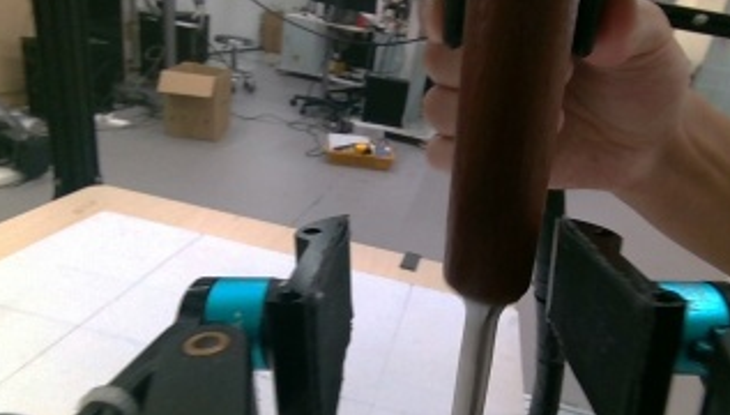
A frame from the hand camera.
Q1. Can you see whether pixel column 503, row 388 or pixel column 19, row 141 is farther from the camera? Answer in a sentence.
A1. I think pixel column 19, row 141.

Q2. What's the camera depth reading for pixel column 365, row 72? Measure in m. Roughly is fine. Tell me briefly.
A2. Estimated at 3.9 metres.

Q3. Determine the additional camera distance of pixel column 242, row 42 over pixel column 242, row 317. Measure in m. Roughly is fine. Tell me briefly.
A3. Looks like 4.2 metres.

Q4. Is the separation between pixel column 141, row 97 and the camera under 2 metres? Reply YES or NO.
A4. NO.

